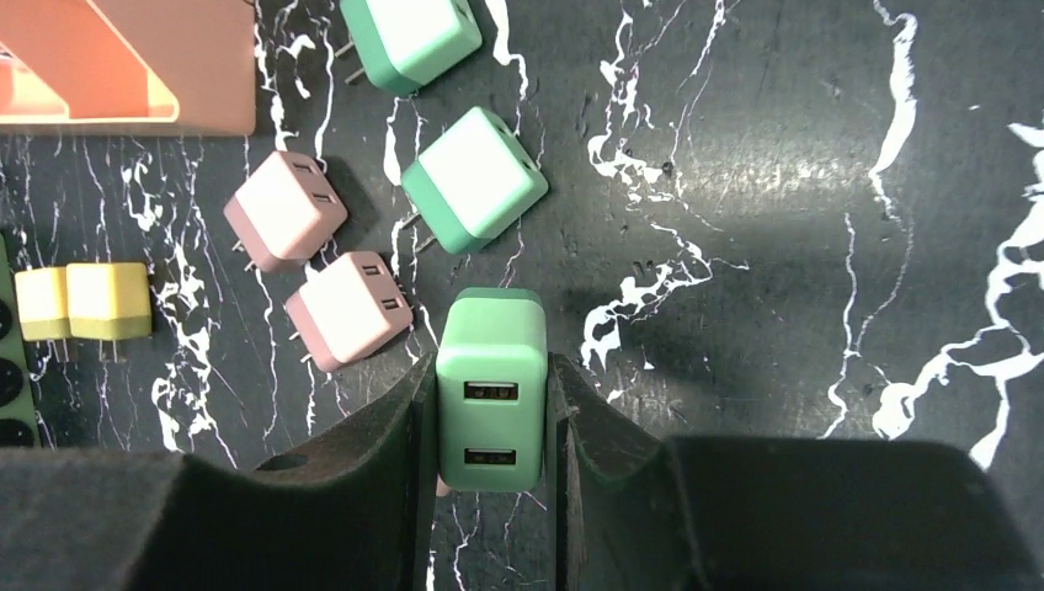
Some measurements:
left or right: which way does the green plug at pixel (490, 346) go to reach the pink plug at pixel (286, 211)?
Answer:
left
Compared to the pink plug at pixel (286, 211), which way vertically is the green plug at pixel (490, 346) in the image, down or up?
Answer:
down
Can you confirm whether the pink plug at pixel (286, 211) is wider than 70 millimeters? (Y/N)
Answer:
N.
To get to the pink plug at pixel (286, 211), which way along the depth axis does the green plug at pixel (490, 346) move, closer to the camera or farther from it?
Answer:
farther
